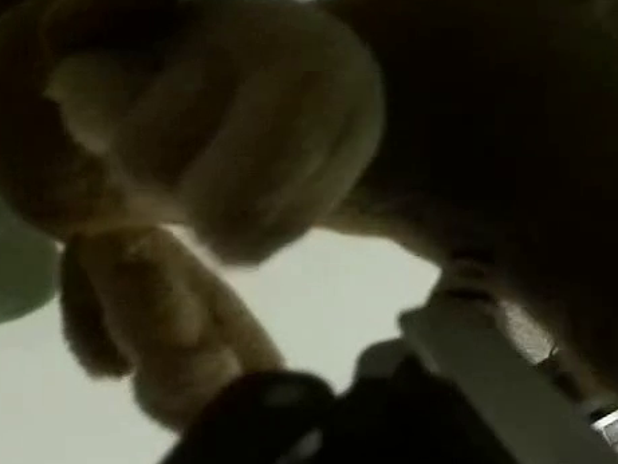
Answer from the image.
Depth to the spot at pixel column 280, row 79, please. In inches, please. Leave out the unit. 5.0
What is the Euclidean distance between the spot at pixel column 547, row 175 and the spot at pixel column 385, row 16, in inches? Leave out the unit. 1.4
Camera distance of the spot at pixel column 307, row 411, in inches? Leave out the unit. 4.5
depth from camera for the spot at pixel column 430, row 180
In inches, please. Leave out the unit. 5.8
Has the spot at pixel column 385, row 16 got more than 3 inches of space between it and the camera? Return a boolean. true
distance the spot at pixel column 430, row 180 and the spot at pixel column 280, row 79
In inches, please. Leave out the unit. 1.3
